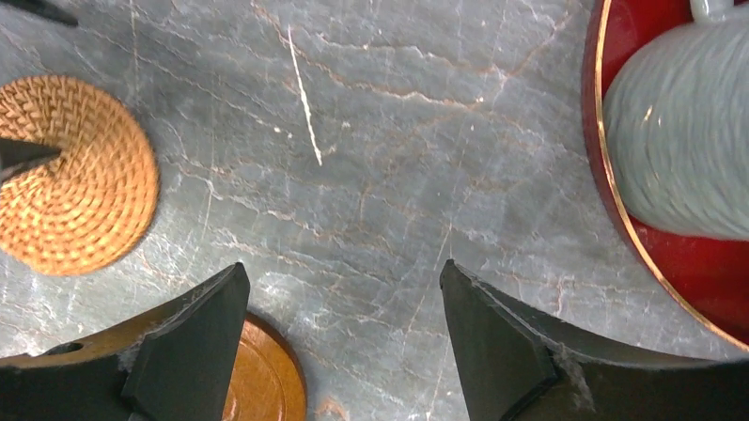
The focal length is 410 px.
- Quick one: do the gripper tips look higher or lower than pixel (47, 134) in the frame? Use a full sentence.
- The gripper tips are lower in the frame.
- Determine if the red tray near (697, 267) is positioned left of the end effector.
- No.
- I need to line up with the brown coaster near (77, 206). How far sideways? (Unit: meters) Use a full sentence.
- The side-to-side move that centers the gripper on the brown coaster near (77, 206) is 0.136 meters to the left.
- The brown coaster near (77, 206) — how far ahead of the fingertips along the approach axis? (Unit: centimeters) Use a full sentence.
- In the pointing direction, the distance still to close between the jaws and the brown coaster near (77, 206) is 5.6 centimeters.
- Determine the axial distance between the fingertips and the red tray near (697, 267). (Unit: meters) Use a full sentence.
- Along the gripper's pointing direction, the red tray near (697, 267) lies ahead of the fingertips by 0.037 meters.
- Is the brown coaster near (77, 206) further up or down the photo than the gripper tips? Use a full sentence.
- In the photo, the brown coaster near (77, 206) appears further up.
